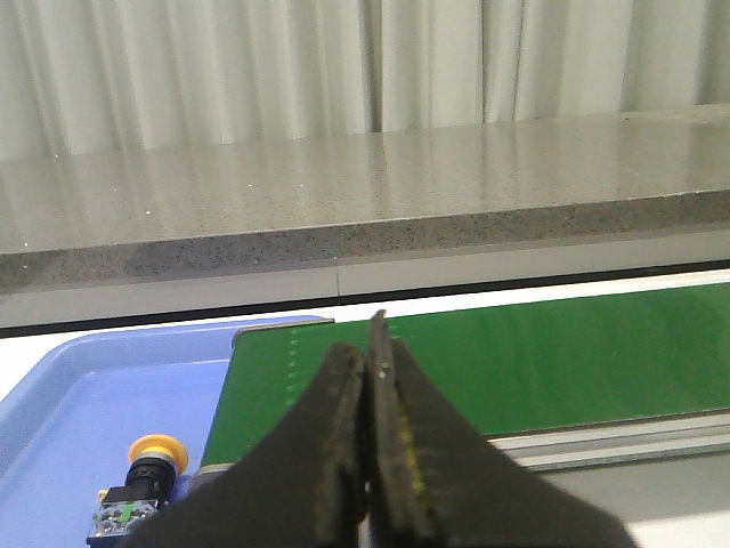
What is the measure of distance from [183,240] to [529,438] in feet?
1.37

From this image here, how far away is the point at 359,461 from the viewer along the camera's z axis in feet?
0.30

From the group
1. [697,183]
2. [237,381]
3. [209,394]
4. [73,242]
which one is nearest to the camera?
[237,381]

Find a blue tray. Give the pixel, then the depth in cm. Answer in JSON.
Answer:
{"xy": [80, 401], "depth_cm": 48.4}

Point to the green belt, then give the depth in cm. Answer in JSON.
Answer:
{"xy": [513, 355], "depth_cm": 37.6}

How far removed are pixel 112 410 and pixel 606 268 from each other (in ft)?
1.75

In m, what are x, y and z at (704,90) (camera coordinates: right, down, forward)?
(0.758, -0.354, 1.264)

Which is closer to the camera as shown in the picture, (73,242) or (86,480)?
(86,480)

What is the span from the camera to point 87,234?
2.042ft

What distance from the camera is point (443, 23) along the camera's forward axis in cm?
115.7

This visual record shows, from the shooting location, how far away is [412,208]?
2.133 ft

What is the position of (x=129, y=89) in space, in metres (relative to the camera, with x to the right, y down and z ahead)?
(-0.474, -0.318, 1.130)

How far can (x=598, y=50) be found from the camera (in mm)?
1219

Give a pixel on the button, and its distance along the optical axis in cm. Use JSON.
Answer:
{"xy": [145, 472], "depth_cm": 35.6}

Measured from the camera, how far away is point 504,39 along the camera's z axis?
119.4 centimetres

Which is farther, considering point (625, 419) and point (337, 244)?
point (337, 244)

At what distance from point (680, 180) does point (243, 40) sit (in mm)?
825

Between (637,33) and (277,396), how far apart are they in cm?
119.6

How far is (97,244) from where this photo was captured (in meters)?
0.59

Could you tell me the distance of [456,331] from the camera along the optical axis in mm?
412
